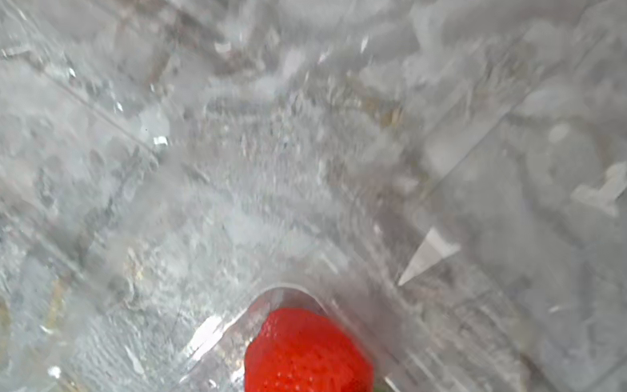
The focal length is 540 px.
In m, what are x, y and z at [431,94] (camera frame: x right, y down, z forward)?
(0.033, -0.027, 0.167)

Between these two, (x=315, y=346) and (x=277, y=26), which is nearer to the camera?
(x=315, y=346)

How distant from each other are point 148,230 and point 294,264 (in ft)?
0.180

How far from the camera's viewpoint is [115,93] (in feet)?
0.617

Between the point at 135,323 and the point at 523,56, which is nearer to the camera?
the point at 523,56

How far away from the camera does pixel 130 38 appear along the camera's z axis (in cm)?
18.6

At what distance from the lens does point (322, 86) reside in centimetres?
17.3

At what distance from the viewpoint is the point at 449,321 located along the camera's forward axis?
167 millimetres

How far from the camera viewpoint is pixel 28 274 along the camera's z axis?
0.200m

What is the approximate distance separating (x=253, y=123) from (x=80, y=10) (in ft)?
0.240

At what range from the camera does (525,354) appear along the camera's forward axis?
0.163 meters

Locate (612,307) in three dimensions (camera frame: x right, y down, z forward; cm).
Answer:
(8.3, 3.0, 15.8)

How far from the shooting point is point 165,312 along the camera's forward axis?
188mm

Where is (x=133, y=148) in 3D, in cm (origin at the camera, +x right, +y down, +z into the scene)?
(-6.5, -1.5, 18.8)

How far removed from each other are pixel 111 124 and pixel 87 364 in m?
0.086

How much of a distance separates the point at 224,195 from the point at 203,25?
51mm

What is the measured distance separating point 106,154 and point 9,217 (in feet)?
0.165

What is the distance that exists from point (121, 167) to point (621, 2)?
15.6 centimetres

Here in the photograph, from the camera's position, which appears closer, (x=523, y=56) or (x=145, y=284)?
(x=523, y=56)

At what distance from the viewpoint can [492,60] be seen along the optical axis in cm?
16.3

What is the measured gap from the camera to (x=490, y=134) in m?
0.164
